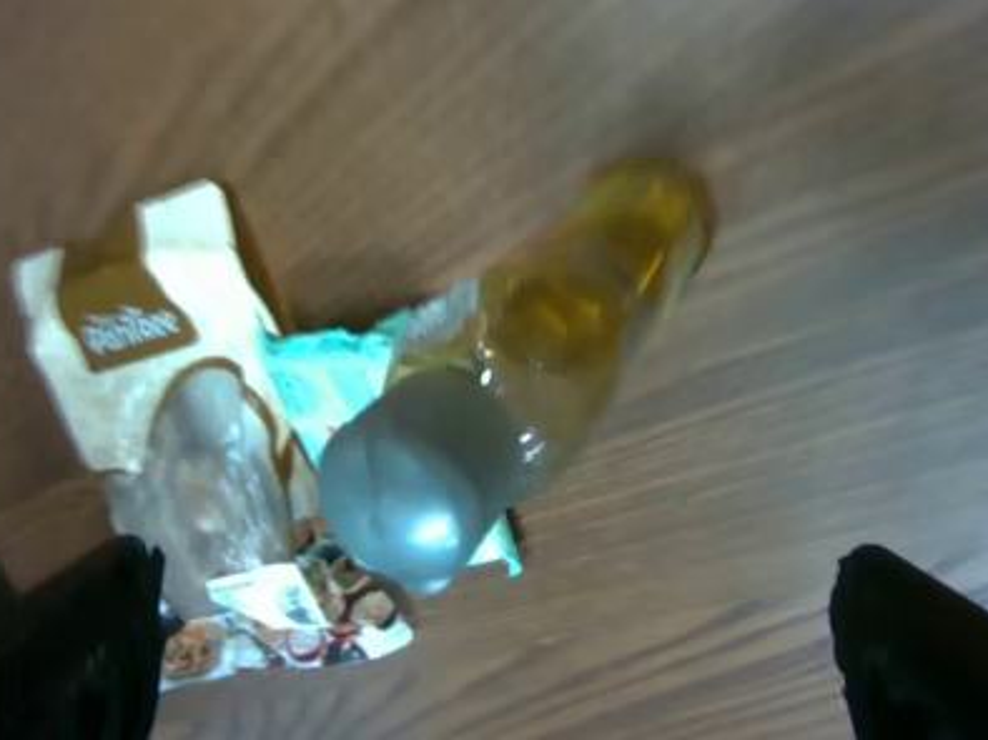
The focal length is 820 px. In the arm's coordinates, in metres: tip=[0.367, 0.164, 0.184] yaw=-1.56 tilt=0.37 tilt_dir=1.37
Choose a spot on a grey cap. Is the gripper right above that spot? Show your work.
Grey cap: pixel (422, 455)
Going straight down, the gripper lands at: (734, 204)
Offset right in the picture ≈ -0.026 m
Offset up in the picture ≈ -0.004 m
Picture right, in the arm's axes = (cos(yaw), sin(yaw)) = (cos(-1.56), sin(-1.56)) = (0.011, -1.000)
Picture up, in the arm's axes = (-sin(yaw), cos(yaw)) = (1.000, 0.011)
Move = offset right × picture right + offset up × picture up = -0.026 × (0.011, -1.000) + (-0.004) × (1.000, 0.011) = (-0.004, 0.026) m
Goal = tip + move = (0.367, 0.164) + (-0.004, 0.026) = (0.363, 0.190) m
Distance to move = √((-0.004)² + 0.026²) = 0.026 m
Lined up (within 0.02 m)? 0.026 ≥ 0.02, so no
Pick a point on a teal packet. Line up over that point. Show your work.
Teal packet: pixel (329, 364)
Going straight down, the gripper lands at: (734, 204)
Offset right in the picture ≈ -0.135 m
Offset up in the picture ≈ -0.066 m
Picture right, in the arm's axes = (cos(yaw), sin(yaw)) = (cos(-1.56), sin(-1.56)) = (0.011, -1.000)
Picture up, in the arm's axes = (-sin(yaw), cos(yaw)) = (1.000, 0.011)
Move = offset right × picture right + offset up × picture up = -0.135 × (0.011, -1.000) + (-0.066) × (1.000, 0.011) = (-0.067, 0.134) m
Goal = tip + move = (0.367, 0.164) + (-0.067, 0.134) = (0.300, 0.298) m
Distance to move = √((-0.067)² + 0.134²) = 0.150 m
Lined up to begin with (within 0.02 m)? 0.150 ≥ 0.02, so no
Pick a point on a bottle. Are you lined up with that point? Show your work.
Bottle: pixel (517, 347)
Going straight down, the gripper lands at: (734, 204)
Offset right in the picture ≈ -0.022 m
Offset up in the picture ≈ 0.002 m
Picture right, in the arm's axes = (cos(yaw), sin(yaw)) = (cos(-1.56), sin(-1.56)) = (0.011, -1.000)
Picture up, in the arm's axes = (-sin(yaw), cos(yaw)) = (1.000, 0.011)
Move = offset right × picture right + offset up × picture up = -0.022 × (0.011, -1.000) + 0.002 × (1.000, 0.011) = (0.002, 0.022) m
Goal = tip + move = (0.367, 0.164) + (0.002, 0.022) = (0.369, 0.186) m
Distance to move = √(0.002² + 0.022²) = 0.022 m
Lined up (within 0.02 m)? 0.022 ≥ 0.02, so no
